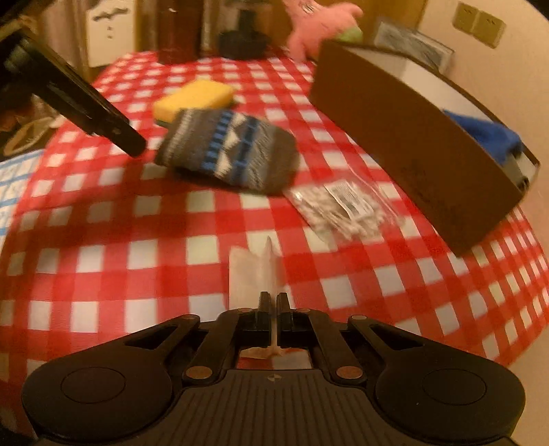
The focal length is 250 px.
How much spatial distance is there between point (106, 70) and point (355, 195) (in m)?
0.63

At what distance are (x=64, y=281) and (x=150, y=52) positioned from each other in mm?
625

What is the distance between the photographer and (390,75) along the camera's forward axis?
0.748 ft

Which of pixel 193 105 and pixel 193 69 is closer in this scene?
pixel 193 105

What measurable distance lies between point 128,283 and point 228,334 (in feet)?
0.49

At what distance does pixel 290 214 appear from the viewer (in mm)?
246

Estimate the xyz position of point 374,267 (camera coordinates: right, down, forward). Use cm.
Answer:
(9.3, 2.7, 22.4)

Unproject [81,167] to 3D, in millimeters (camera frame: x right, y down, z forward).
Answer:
(-240, -87, 244)

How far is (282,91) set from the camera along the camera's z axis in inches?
15.49

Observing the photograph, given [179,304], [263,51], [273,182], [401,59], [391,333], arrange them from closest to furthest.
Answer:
[391,333] < [179,304] < [273,182] < [401,59] < [263,51]

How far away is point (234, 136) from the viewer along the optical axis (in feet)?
0.81

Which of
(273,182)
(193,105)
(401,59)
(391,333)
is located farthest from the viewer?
(401,59)

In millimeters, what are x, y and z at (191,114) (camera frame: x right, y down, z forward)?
(-92, -138, 252)

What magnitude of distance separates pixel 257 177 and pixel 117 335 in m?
0.19

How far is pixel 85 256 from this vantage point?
0.615ft

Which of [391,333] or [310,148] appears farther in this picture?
[310,148]

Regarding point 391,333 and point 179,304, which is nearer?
point 391,333

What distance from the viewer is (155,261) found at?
0.651 ft

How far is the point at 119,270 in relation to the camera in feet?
0.61

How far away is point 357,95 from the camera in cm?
29.0

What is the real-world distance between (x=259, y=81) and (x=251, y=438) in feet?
1.64

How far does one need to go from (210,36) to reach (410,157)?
54.4 centimetres

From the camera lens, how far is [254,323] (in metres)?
0.10
